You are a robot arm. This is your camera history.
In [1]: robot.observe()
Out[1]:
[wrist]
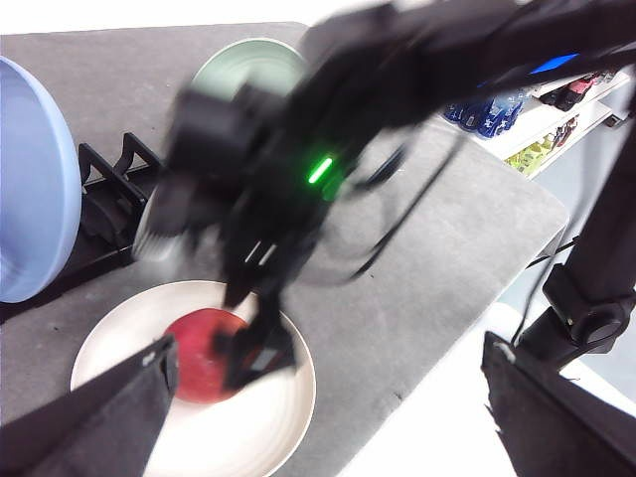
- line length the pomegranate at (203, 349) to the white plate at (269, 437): 0.100 m
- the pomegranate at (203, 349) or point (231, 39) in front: The pomegranate at (203, 349)
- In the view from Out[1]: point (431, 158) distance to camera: 0.860 m
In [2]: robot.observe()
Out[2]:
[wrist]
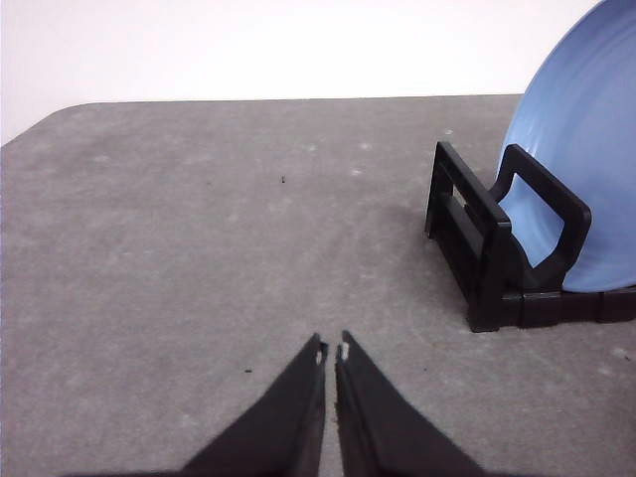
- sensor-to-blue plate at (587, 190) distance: 0.313 m
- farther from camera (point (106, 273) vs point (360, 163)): Point (360, 163)
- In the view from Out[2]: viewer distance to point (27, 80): 0.688 m
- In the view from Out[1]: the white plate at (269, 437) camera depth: 0.392 m
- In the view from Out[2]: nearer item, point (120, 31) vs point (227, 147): Point (227, 147)
